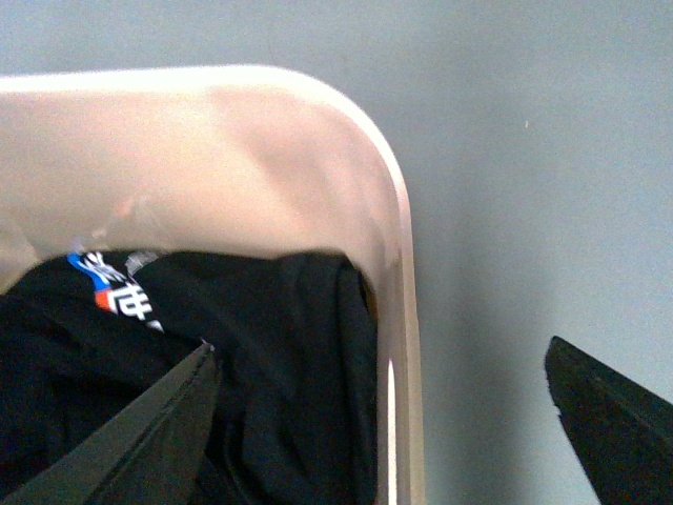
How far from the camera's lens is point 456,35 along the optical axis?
37.2cm

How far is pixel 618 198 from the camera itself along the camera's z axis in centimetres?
32.1

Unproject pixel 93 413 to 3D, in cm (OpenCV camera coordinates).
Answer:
(-15.6, 10.0, 26.6)

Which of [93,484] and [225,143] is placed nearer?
[93,484]

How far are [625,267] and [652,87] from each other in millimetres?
155

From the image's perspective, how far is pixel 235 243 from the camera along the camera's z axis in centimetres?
27.9

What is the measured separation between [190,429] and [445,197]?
28.9 cm

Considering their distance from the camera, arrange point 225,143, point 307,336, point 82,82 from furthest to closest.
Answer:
1. point 307,336
2. point 225,143
3. point 82,82

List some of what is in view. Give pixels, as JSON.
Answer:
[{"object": "hamper wall", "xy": [405, 317]}]

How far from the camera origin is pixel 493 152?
0.341 meters

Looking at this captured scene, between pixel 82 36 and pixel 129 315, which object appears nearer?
pixel 129 315

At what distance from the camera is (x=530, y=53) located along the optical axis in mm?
359

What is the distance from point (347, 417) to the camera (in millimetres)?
235

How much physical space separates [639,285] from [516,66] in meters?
0.204

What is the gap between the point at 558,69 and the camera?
35.2cm

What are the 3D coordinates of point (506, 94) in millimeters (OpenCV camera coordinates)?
(144, -139, 353)

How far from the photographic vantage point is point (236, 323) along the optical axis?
0.253 m

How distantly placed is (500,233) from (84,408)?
317 millimetres
